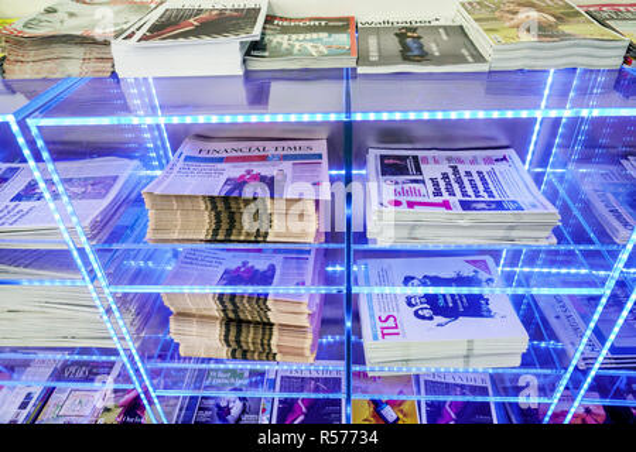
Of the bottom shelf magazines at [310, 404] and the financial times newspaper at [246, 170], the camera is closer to the financial times newspaper.
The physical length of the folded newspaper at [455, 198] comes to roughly 0.34 meters.
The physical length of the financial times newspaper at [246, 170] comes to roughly 0.35 meters.
